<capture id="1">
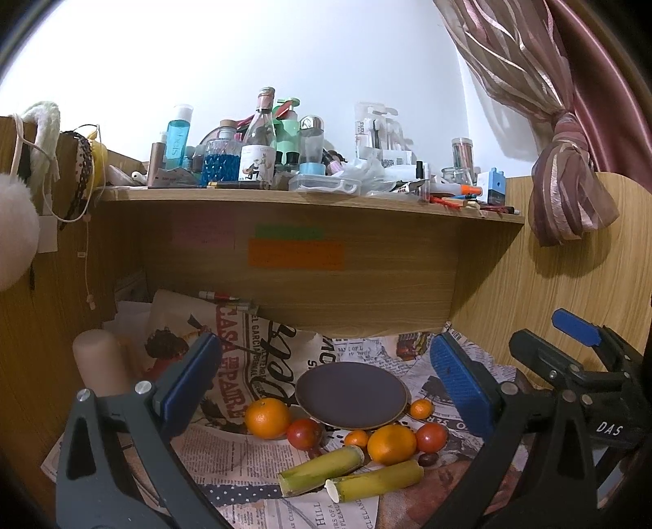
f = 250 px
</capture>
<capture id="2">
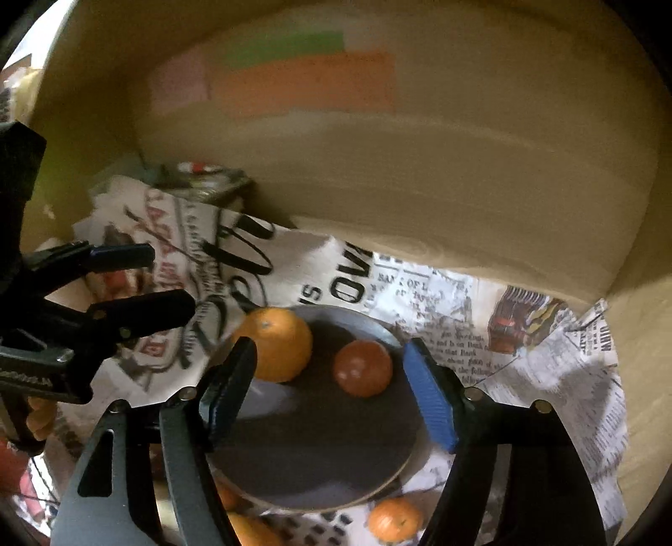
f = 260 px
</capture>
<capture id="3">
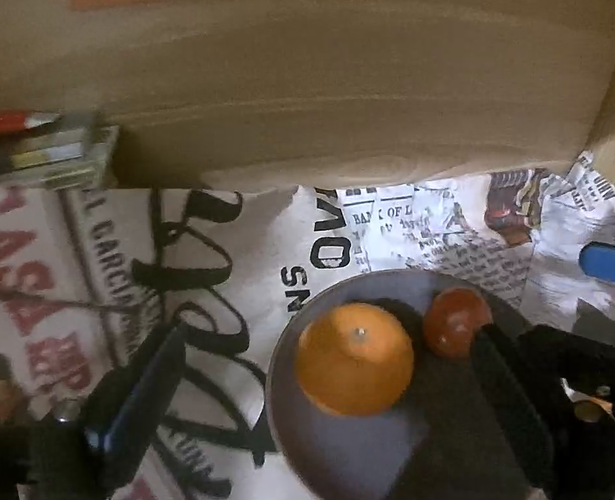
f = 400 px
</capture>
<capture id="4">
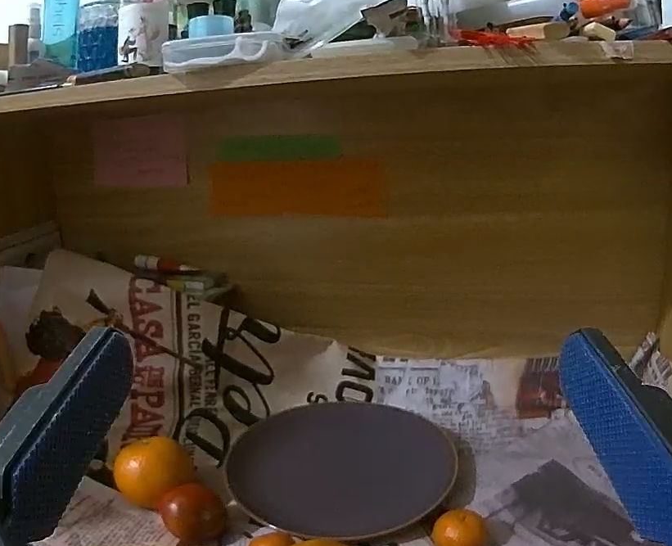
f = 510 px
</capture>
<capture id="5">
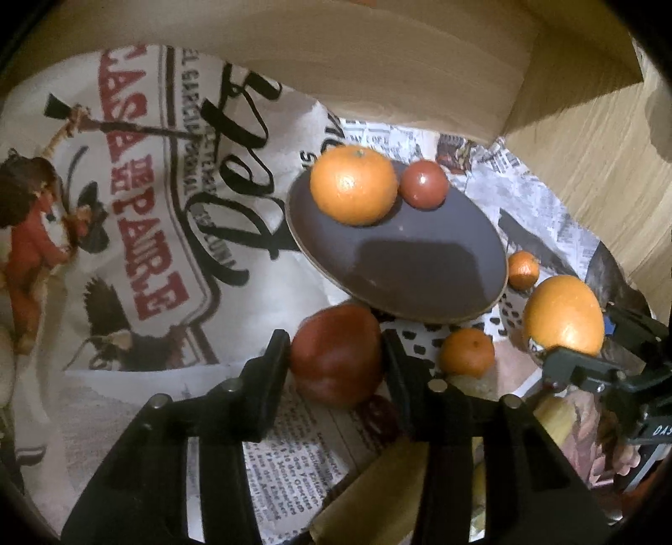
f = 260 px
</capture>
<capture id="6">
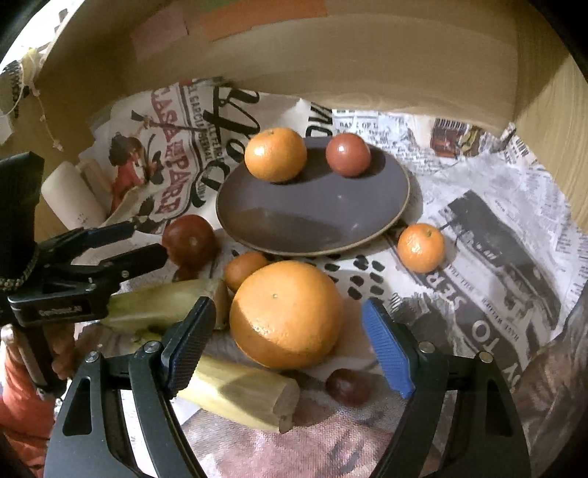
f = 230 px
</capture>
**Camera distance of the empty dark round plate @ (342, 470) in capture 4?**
0.42 meters, roughly.

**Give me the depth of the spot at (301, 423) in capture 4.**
That's 0.48 meters.

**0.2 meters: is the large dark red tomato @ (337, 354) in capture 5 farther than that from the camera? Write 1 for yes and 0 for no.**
0

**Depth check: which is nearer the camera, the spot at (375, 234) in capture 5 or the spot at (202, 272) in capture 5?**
The spot at (202, 272) in capture 5 is closer.

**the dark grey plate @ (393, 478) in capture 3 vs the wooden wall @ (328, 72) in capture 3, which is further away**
The wooden wall is the farther one.

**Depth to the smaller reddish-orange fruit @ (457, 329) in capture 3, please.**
The depth is 0.24 meters.

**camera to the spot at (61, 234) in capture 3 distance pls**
It's 0.17 meters away.

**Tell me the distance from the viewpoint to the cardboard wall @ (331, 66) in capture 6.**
Estimated at 0.26 meters.

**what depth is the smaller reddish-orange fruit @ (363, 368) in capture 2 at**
The depth is 0.18 meters.

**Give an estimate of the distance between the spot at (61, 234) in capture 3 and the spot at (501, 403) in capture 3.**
It comes to 0.19 meters.

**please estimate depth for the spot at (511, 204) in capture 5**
Somewhere near 0.32 meters.

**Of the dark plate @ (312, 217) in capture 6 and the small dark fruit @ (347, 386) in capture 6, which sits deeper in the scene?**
The dark plate is further away.

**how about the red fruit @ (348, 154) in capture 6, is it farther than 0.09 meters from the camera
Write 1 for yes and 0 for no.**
1

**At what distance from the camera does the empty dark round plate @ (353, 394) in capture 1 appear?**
The depth is 0.40 meters.

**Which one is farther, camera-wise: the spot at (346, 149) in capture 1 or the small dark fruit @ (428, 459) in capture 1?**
Probably the spot at (346, 149) in capture 1.

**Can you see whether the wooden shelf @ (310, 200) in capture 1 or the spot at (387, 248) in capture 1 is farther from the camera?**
Probably the spot at (387, 248) in capture 1.

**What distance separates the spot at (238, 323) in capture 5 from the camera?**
Maybe 0.14 meters.

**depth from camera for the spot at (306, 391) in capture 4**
The depth is 0.55 meters.

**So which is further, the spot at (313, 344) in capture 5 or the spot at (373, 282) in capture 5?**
Farther: the spot at (373, 282) in capture 5

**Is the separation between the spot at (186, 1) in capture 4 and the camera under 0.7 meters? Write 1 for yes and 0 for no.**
1

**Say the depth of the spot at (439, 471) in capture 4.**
Looks like 0.39 meters.

